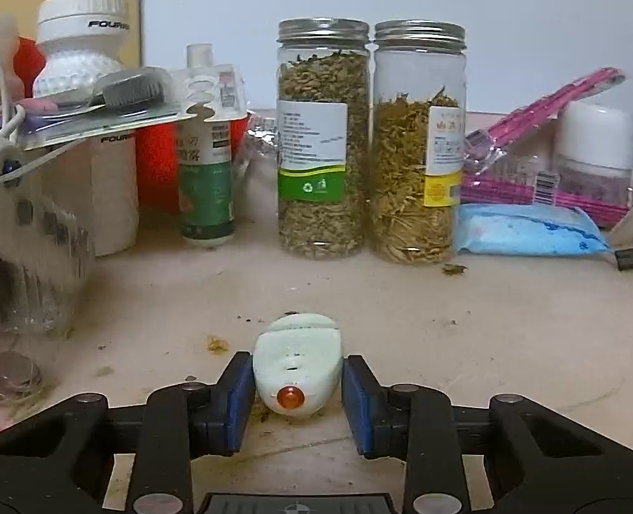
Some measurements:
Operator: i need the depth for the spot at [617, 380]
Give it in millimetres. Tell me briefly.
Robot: Maybe 172 millimeters.
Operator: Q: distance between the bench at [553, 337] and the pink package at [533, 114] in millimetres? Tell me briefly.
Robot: I'd say 264 millimeters.
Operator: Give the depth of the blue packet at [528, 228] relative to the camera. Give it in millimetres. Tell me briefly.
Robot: The camera is 317 millimeters from the blue packet at [528, 228].
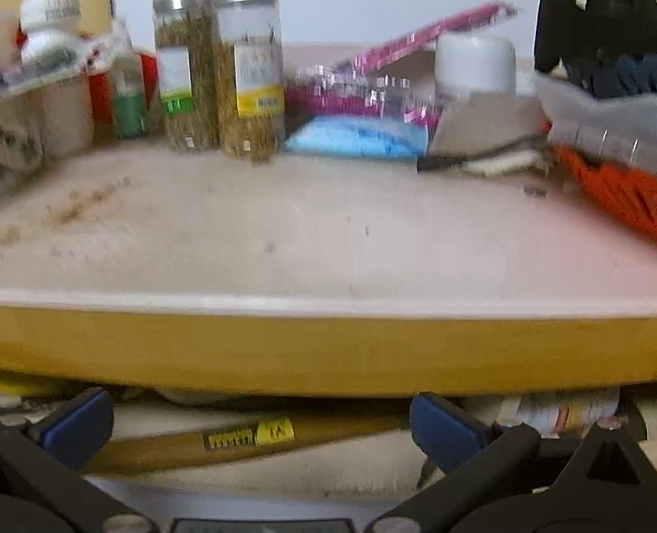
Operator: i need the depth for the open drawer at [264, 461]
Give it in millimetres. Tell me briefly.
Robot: Maybe 326 millimeters.
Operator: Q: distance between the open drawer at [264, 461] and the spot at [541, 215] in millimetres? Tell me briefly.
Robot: I'd say 271 millimeters.
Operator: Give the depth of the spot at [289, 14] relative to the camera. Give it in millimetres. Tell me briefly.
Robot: The camera is 518 millimeters from the spot at [289, 14].
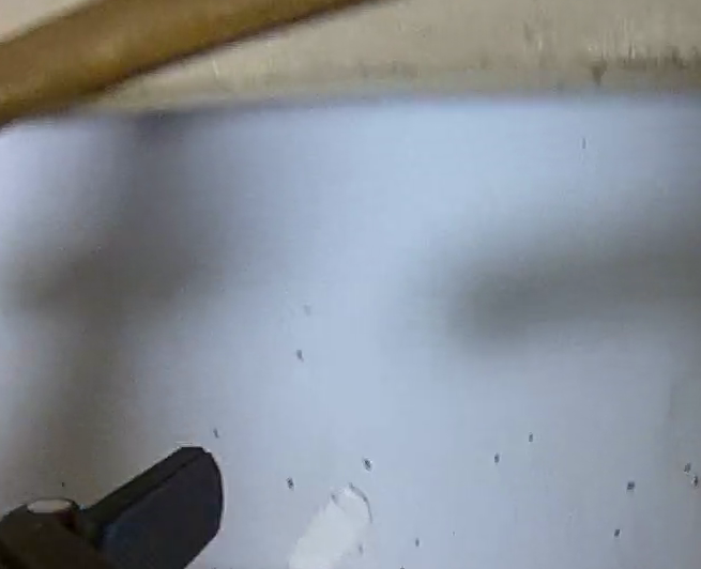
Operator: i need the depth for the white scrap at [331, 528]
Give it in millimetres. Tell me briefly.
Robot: Maybe 274 millimeters.
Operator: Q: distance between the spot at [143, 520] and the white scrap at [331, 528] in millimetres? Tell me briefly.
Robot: I'd say 179 millimeters.
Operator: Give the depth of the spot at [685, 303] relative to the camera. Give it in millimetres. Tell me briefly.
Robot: The camera is 264 millimeters from the spot at [685, 303].
